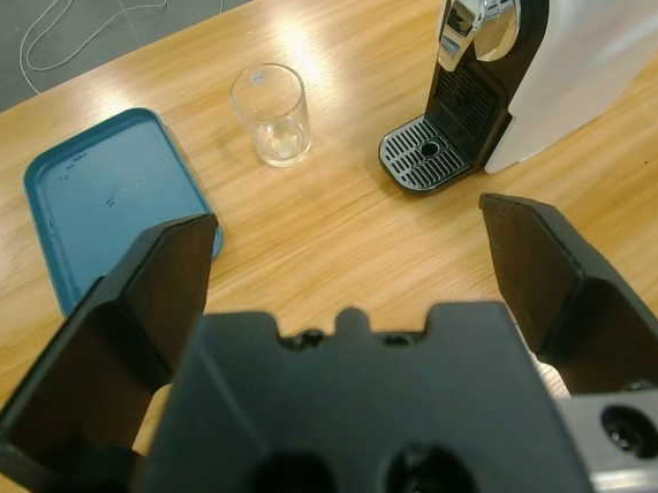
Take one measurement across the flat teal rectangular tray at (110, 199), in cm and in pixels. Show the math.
Actual size: about 17.3 cm
Edges: (41, 242), (183, 160)
Size in pixels = sqrt((183 - 41)^2 + (242 - 160)^2) = 164 px
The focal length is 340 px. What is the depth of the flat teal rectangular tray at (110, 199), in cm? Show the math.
Depth = focal length * actual size / size in pixels = 340 * 17.3 / 164 = 35.9 cm
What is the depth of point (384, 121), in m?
0.413
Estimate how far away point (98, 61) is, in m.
1.510
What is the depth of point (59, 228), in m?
0.376
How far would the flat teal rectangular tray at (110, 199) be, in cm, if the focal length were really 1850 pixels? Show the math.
Depth = focal length * actual size / size in pixels = 1850 * 17.3 / 164 = 195.2 cm
